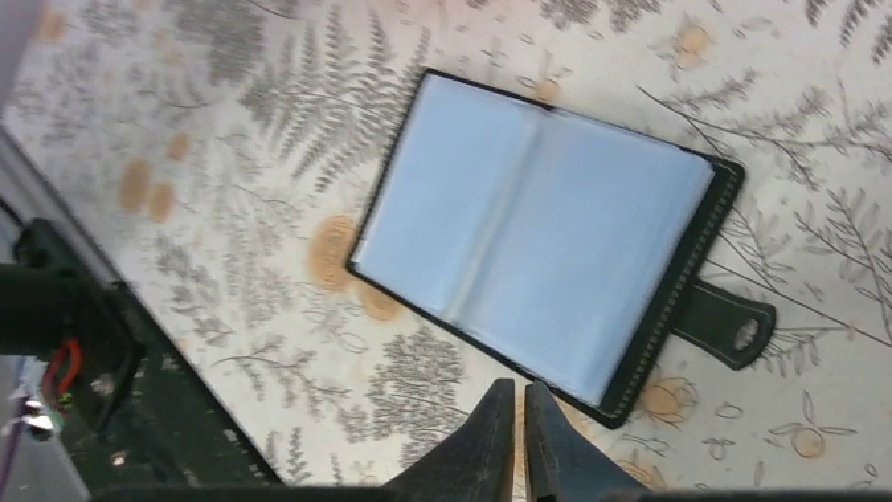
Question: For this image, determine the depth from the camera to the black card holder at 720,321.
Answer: 19.6 centimeters

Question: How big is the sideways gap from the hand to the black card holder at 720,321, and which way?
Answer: 6.9 centimeters to the right

